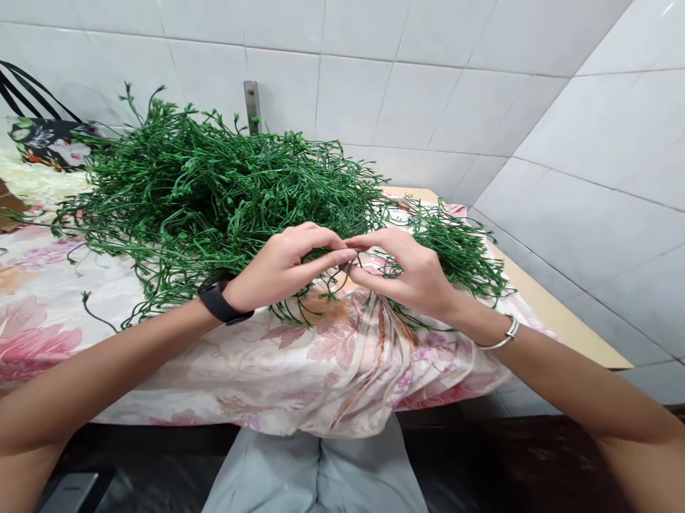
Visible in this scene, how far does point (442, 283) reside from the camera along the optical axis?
20.4cm

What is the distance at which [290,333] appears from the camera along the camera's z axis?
0.23 m

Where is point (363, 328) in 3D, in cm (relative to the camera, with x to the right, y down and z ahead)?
(2.1, 10.2, 24.7)

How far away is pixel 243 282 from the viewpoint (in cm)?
17.0

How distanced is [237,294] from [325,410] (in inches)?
10.47

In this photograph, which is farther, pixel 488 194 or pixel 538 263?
pixel 488 194

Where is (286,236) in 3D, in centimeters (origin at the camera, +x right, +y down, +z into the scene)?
(-4.5, -2.1, 17.7)

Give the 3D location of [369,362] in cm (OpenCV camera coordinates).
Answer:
(2.5, 13.4, 22.1)

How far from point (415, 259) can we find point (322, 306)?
133 mm

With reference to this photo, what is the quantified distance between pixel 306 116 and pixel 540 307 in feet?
2.19

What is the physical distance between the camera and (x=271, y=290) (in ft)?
0.55

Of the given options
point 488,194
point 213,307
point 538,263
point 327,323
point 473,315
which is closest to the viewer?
point 213,307

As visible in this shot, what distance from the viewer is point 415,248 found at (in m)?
0.19

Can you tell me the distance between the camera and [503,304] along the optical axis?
0.31 meters

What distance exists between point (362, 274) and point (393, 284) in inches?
1.11

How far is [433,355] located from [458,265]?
145 mm

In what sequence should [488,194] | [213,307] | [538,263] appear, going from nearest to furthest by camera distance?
[213,307], [538,263], [488,194]

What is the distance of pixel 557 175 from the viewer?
1.783 feet

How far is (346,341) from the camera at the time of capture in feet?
0.76

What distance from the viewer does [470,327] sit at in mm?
207

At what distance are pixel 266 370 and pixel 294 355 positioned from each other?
0.03 meters

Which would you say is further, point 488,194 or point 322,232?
point 488,194

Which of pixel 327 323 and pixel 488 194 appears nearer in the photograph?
pixel 327 323
